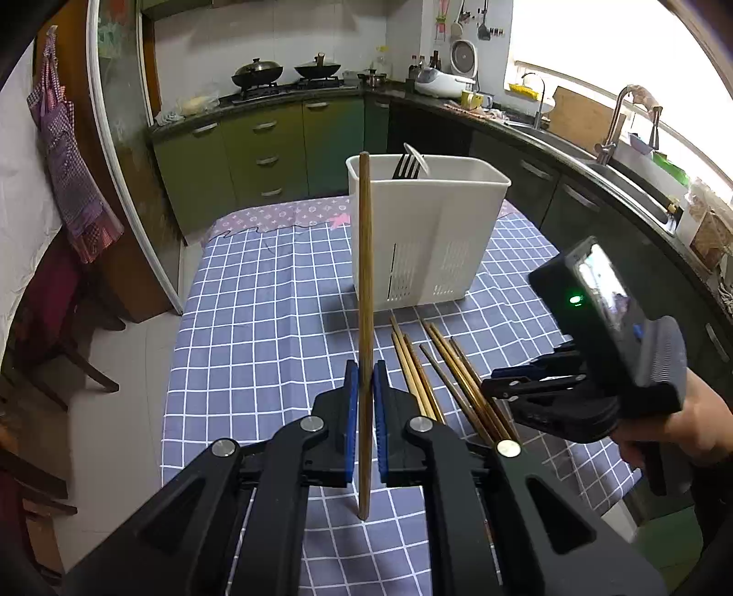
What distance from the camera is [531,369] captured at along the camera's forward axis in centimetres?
20.9

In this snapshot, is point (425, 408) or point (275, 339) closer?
point (425, 408)

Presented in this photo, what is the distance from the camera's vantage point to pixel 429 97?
1186 mm

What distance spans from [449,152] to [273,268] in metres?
1.031

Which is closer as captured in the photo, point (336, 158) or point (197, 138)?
point (197, 138)

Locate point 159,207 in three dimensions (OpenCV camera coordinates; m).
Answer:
(-1.091, -0.494, 1.157)

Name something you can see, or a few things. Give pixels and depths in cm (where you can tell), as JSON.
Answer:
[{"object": "fork", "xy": [406, 168], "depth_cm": 24.6}, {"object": "checked tablecloth", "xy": [266, 321], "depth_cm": 30.5}, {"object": "chair", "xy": [60, 321]}, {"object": "caddy", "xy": [431, 229], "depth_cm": 23.9}, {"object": "sink", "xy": [630, 190]}]

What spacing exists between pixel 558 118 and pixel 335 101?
1.228 metres

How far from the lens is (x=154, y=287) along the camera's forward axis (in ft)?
3.524

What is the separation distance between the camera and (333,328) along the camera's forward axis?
30.1 centimetres

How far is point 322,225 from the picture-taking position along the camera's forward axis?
43.4cm

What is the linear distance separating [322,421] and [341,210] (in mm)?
430

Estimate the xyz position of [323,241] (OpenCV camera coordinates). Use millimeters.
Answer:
(-58, -86, 404)

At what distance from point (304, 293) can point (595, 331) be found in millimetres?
298

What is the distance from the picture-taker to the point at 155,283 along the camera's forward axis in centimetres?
106.7

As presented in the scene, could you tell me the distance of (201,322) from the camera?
301 mm

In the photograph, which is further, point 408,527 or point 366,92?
point 366,92

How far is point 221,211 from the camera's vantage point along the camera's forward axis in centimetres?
154.5
